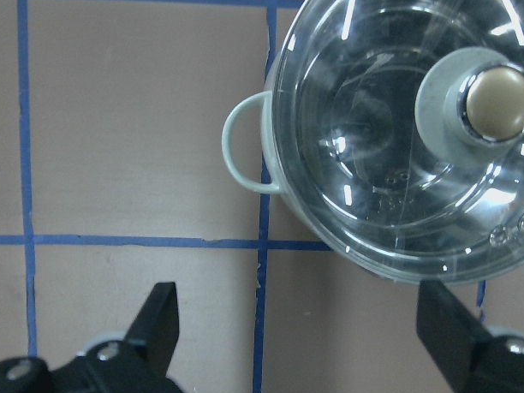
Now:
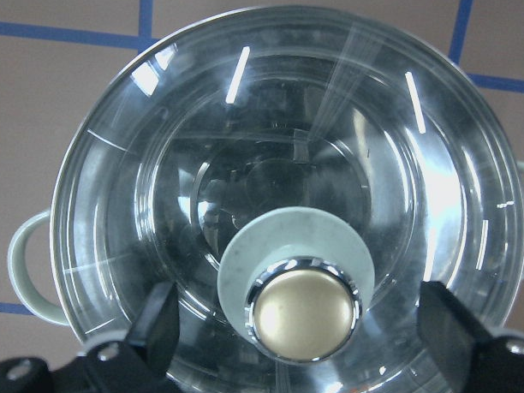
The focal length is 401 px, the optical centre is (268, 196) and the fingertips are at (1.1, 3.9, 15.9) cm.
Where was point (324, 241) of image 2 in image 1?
[490, 56]
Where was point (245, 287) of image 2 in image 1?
[439, 108]
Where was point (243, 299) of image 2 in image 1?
[441, 114]
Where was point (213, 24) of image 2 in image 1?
out of view
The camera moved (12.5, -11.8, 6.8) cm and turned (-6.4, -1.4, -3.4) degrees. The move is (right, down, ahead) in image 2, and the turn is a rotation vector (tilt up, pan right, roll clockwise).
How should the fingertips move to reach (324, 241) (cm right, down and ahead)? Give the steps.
Match in image 1: (490, 56)
Lens distortion: small
Without the rotation = (490, 56) rotated by (6.4, 1.4, 3.4) degrees = (523, 16)
Disparity in y = 16 - 241 = -225 px
Pixels from centre = 16 - 196 = -180 px
Depth = (focal length · move down - pixels from centre · move ahead) / disparity = (401 · (-11.8) - (-180) · 6.8) / (-225) = (-4731.8 - (-1224)) / (-225) = -3507.8 / (-225) = 15.6 cm
Right of the camera = (x - centre x) · depth / focal length = (324 - 268) · 15.6 / 401 = 2.2 cm
Down from the camera = (y - centre y) · depth / focal length = (241 - 196) · 15.6 / 401 = 1.8 cm
Offset = (right, down, depth) - fingertips = (2.2, 1.8, 15.6) - (1.1, 3.9, 15.9) = (1.1, -2.1, -0.3) cm
Would closing now pinch that exact spot? no
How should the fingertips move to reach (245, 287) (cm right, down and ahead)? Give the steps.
Match in image 1: (439, 108)
Lens distortion: small
Without the rotation = (439, 108) rotated by (6.4, 1.4, 3.4) degrees = (463, 70)
Disparity in x = 463 - 245 = 218 px
Pixels from centre = 463 - 268 = 195 px
Depth = (focal length · move right - pixels from centre · move ahead) / disparity = (401 · 12.5 - 195 · 6.8) / 218 = (5012.5 - 1326) / 218 = 3686.5 / 218 = 16.9 cm
Right of the camera = (x - centre x) · depth / focal length = (245 - 268) · 16.9 / 401 = -1.0 cm
Down from the camera = (y - centre y) · depth / focal length = (287 - 196) · 16.9 / 401 = 3.8 cm
Offset = (right, down, depth) - fingertips = (-1.0, 3.8, 16.9) - (1.1, 3.9, 15.9) = (-2.1, -0.1, 1.0) cm
Would closing now pinch that exact spot? maybe
